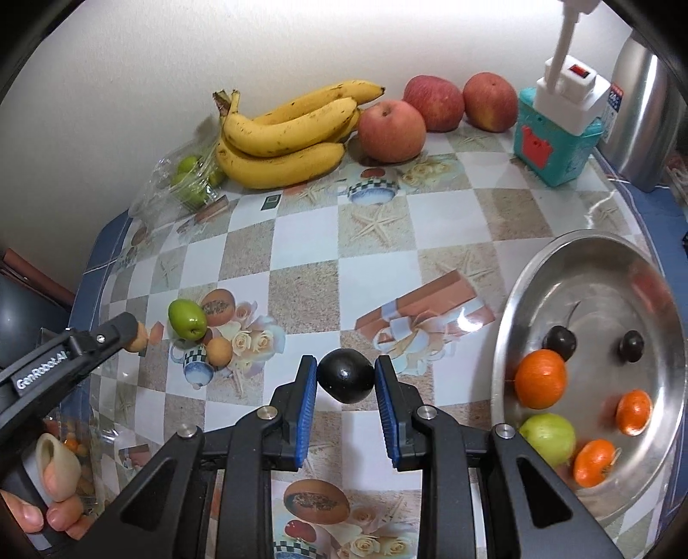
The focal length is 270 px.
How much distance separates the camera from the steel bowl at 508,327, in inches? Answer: Estimated at 5.5 inches.
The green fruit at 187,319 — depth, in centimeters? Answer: 21.4 centimeters.
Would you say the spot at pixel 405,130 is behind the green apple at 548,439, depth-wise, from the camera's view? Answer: Yep
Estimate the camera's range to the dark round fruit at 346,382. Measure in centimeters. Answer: Somewhere near 11.3 centimeters.
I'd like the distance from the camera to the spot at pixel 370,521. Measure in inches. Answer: Maybe 5.4 inches.
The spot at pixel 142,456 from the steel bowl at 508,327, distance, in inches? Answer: About 15.2 inches, straight-line.
